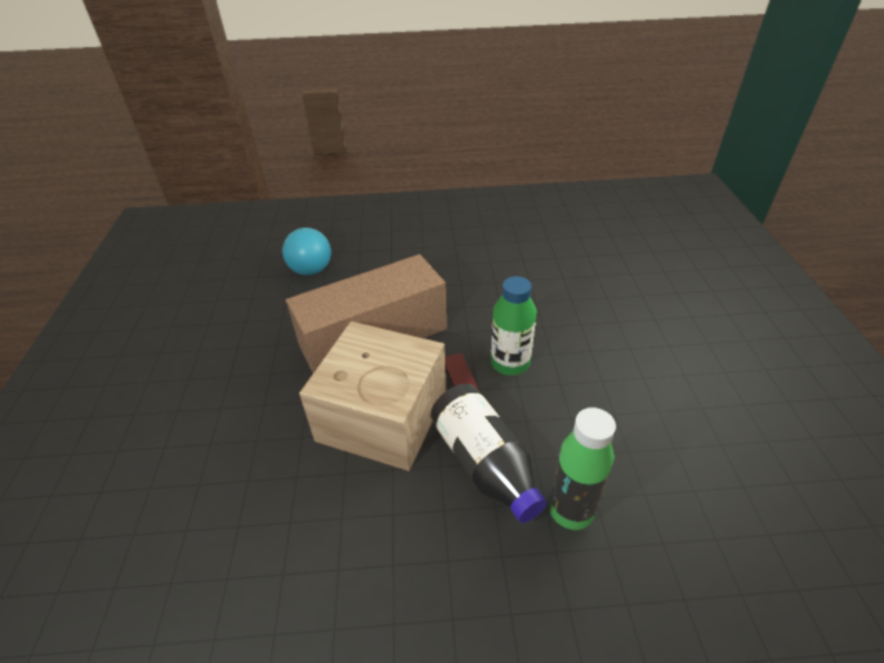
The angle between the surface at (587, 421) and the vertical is 90 deg.
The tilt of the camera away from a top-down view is 47 deg.
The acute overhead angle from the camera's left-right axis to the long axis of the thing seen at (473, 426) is 61 deg.
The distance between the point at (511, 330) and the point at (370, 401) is 0.17 m.
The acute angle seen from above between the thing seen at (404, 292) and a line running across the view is 29 deg.
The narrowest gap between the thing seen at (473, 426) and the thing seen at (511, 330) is 0.06 m.
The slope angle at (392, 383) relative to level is 0 deg.
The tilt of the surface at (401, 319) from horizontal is 90 deg.
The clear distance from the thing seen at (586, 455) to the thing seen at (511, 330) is 0.15 m.
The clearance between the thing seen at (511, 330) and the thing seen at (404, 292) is 0.07 m.
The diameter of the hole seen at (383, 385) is 0.05 m.
